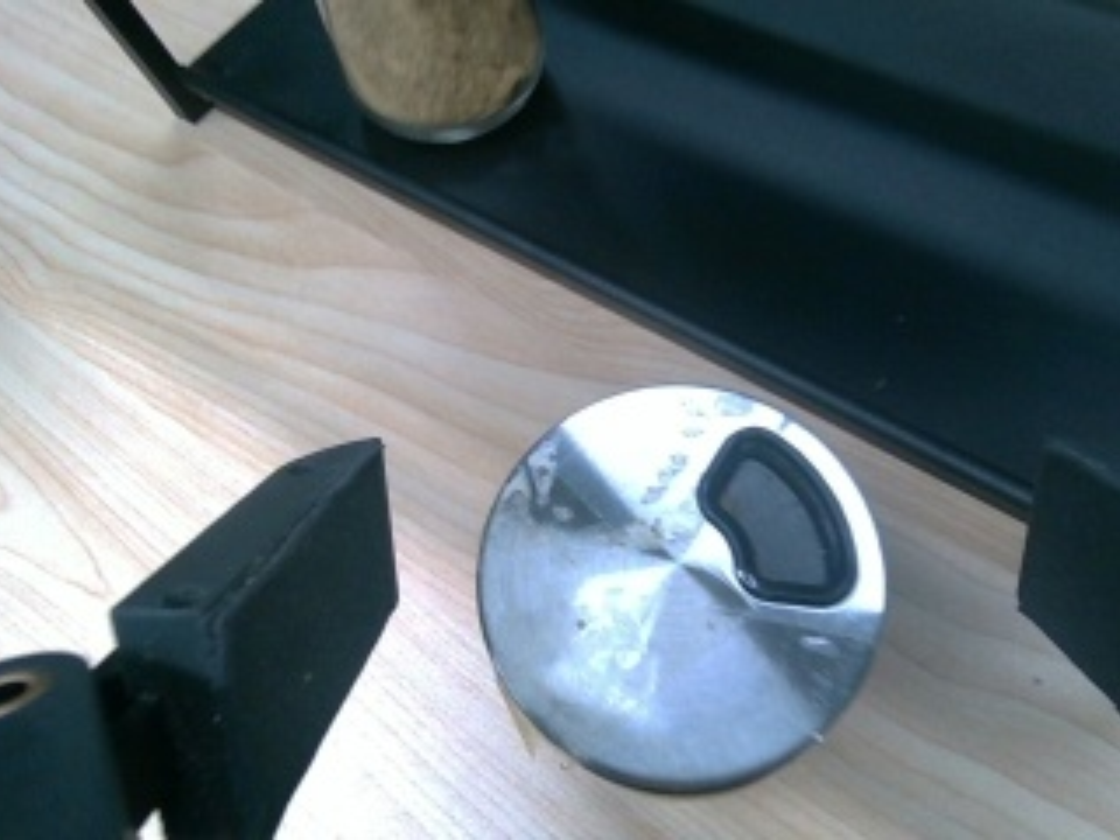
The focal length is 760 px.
Q1. How wide does the shiny silver lid measure?
A1. 5.6 cm

Q2. What's the z-distance of the shiny silver lid from the camera?
A2. 10.4 cm

